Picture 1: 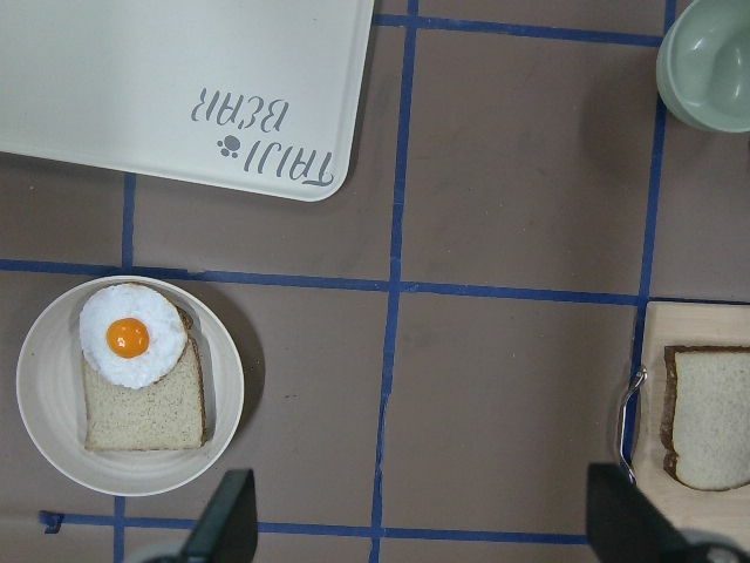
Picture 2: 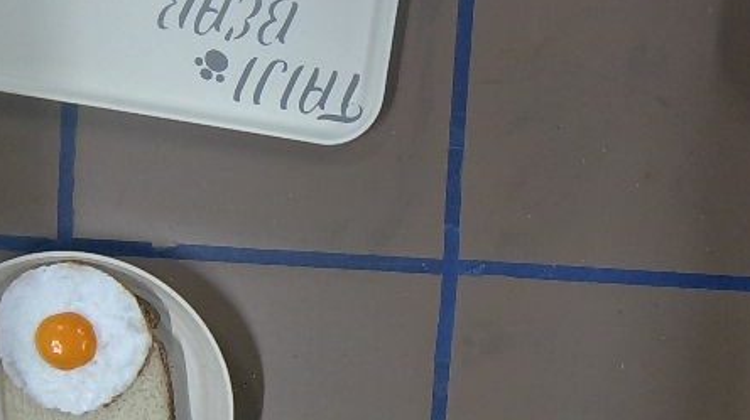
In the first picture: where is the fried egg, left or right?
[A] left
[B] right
[A] left

